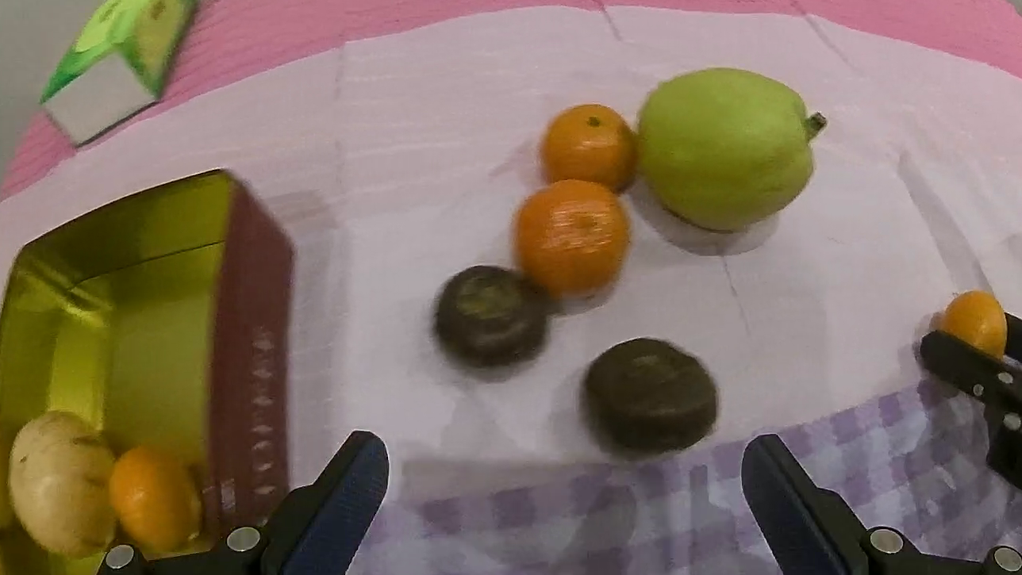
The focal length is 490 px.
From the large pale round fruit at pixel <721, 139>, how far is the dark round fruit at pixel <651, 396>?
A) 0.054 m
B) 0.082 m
B) 0.082 m
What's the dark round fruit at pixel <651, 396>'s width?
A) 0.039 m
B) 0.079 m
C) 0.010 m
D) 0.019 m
A) 0.039 m
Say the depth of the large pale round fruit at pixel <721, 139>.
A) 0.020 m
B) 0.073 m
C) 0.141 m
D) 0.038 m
C) 0.141 m
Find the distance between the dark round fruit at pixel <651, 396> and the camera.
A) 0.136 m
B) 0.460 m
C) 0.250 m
A) 0.136 m
